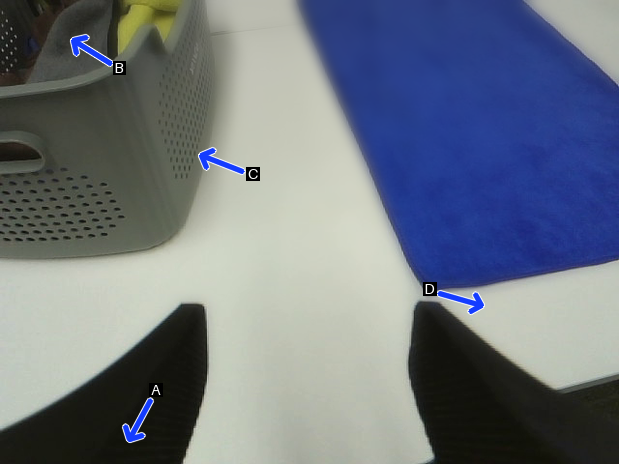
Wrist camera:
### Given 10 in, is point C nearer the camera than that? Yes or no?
no

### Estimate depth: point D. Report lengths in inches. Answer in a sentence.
The camera is separated from point D by 15.8 in.

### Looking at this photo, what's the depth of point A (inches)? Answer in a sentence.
The scene depth at point A is 2.8 in.

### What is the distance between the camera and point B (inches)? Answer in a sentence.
The picture puts point B at a depth of 19.3 in.

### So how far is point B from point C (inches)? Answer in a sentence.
Measured in 3D, the distance from point B to point C is 6.8 in.

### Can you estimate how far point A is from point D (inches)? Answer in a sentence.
The 3D distance between point D and point A comes to 14.8 in.

